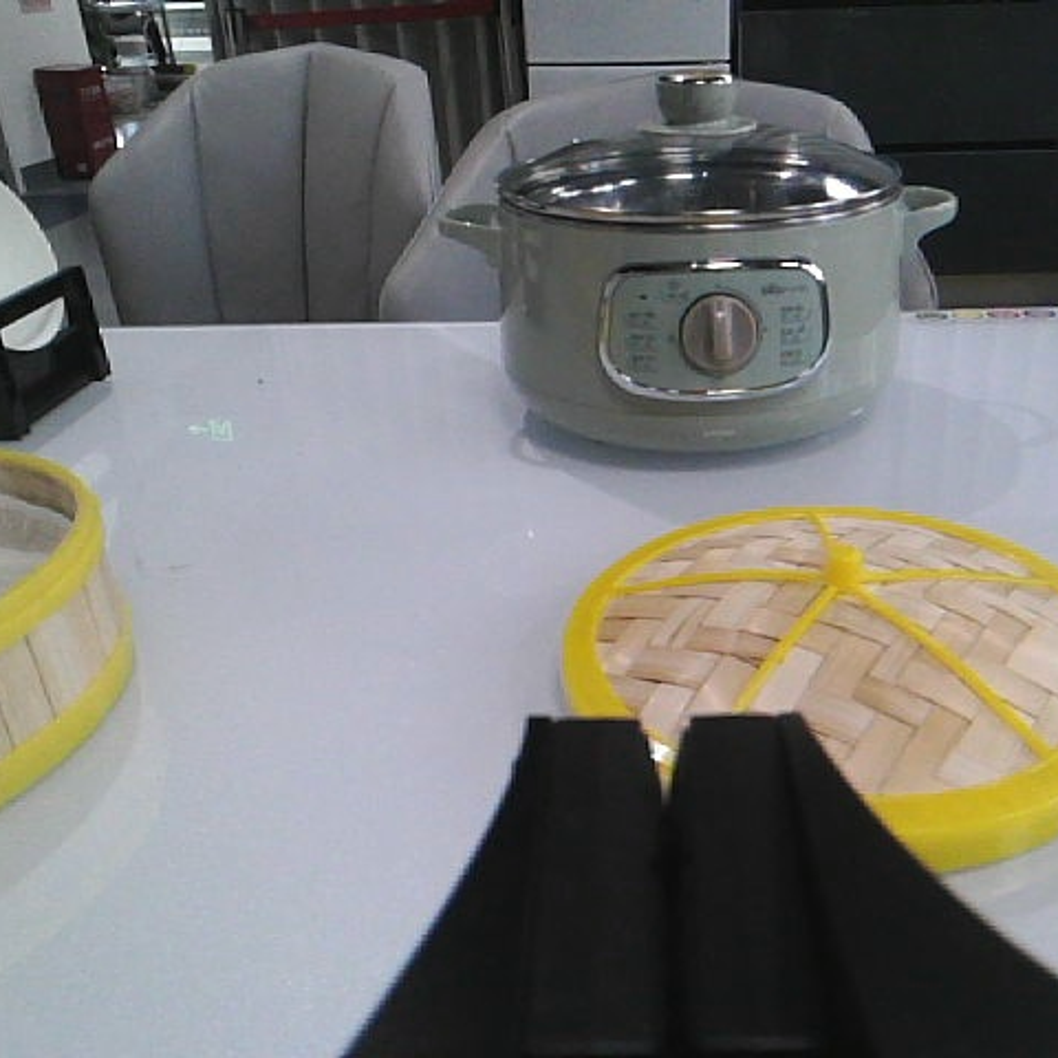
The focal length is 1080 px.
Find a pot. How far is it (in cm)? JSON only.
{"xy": [697, 265], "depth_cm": 54.9}
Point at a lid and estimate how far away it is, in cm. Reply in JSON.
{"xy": [957, 673], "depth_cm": 38.1}
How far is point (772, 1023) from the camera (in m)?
0.077
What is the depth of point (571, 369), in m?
0.596
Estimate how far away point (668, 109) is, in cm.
62.8
